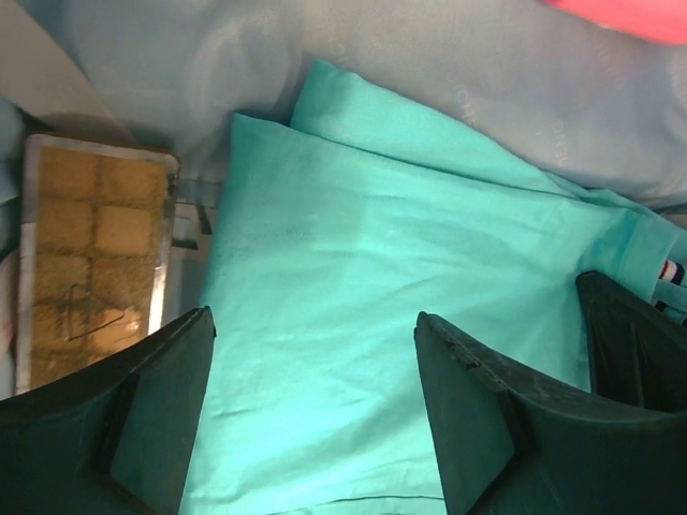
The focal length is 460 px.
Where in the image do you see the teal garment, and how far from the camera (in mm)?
(381, 268), 197 mm

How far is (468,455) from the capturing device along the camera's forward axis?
0.315 ft

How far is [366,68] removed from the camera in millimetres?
189

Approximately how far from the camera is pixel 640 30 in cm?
22.8

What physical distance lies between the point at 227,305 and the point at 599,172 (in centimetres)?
19.6

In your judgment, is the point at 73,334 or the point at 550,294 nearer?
the point at 73,334

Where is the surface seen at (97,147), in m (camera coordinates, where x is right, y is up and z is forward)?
(-0.088, 0.039, 0.160)

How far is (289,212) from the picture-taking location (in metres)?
0.18

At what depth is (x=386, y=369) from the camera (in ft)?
0.72

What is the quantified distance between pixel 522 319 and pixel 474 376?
0.528 ft

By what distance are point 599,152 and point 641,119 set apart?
0.03 metres

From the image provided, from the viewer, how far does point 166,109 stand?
16.7 cm

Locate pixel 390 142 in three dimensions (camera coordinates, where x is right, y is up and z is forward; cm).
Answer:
(1.7, 4.4, 17.6)

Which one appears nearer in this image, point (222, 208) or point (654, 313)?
point (222, 208)

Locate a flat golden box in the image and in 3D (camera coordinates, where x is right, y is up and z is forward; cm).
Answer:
(91, 258), at (-9.7, 0.0, 17.2)

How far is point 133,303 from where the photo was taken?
0.18m

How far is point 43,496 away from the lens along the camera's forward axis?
0.193 feet

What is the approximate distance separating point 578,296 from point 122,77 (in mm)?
244

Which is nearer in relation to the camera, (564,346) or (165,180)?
(165,180)
